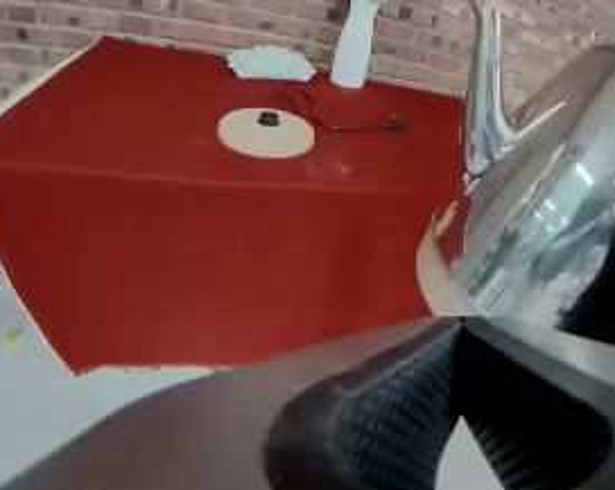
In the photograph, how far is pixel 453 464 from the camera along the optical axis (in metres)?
0.74

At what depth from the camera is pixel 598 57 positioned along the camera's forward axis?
107mm

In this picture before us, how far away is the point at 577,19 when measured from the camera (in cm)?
77.8

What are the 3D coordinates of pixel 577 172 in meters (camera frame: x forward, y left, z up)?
(0.115, -0.115, 0.026)

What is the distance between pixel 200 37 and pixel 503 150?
3.193 feet

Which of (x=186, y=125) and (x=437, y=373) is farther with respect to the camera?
(x=186, y=125)

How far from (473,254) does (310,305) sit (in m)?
0.48

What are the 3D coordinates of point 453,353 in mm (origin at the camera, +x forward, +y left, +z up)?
(106, -44, -37)

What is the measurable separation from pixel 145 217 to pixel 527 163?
48.5 centimetres

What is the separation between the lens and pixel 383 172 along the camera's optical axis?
0.55 meters

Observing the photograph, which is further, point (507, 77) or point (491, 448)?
point (507, 77)

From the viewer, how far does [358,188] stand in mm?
507

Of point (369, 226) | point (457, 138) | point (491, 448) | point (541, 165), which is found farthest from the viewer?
point (457, 138)

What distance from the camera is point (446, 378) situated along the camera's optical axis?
10.5 centimetres

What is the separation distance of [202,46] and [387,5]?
54.0cm

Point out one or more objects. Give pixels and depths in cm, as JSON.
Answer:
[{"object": "kettle", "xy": [598, 186], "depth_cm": 10.9}]

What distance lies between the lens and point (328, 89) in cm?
83.6

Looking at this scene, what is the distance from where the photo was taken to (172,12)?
823 mm
